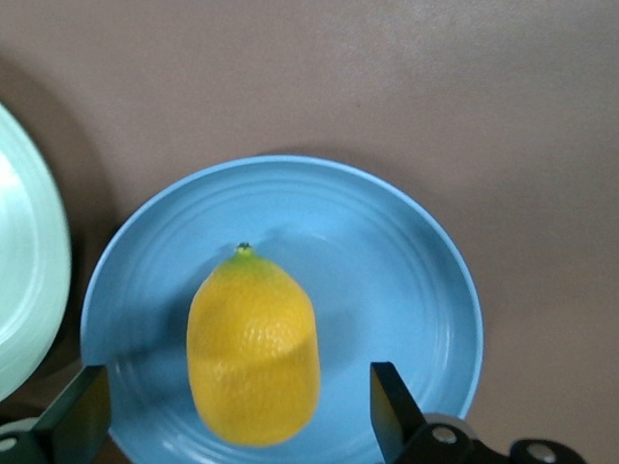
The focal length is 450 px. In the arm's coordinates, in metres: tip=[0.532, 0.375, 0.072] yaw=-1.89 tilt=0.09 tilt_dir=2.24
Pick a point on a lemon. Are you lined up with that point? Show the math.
Lemon: at (250, 338)
Going straight down, the gripper lands at: (243, 354)
Offset right in the picture ≈ 0.003 m
Offset up in the picture ≈ 0.005 m
Picture right, in the arm's axes = (cos(yaw), sin(yaw)) = (cos(-1.89), sin(-1.89)) = (-0.314, -0.949)
Picture up, in the arm's axes = (-sin(yaw), cos(yaw)) = (0.949, -0.314)
Move = offset right × picture right + offset up × picture up = 0.003 × (-0.314, -0.949) + 0.005 × (0.949, -0.314) = (0.004, -0.004) m
New position = tip + move = (0.532, 0.375) + (0.004, -0.004) = (0.536, 0.371) m
Distance to move = √(0.004² + (-0.004)²) = 0.006 m
Lined up (within 0.02 m)? 0.006 < 0.02, so yes
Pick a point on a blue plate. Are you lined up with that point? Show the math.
Blue plate: at (383, 274)
Going straight down, the gripper lands at: (243, 354)
Offset right in the picture ≈ 0.065 m
Offset up in the picture ≈ 0.015 m
Picture right, in the arm's axes = (cos(yaw), sin(yaw)) = (cos(-1.89), sin(-1.89)) = (-0.314, -0.949)
Picture up, in the arm's axes = (-sin(yaw), cos(yaw)) = (0.949, -0.314)
Move = offset right × picture right + offset up × picture up = 0.065 × (-0.314, -0.949) + 0.015 × (0.949, -0.314) = (-0.006, -0.066) m
New position = tip + move = (0.532, 0.375) + (-0.006, -0.066) = (0.526, 0.309) m
Distance to move = √((-0.006)² + (-0.066)²) = 0.066 m
Lined up (within 0.02 m)? 0.066 ≥ 0.02, so no
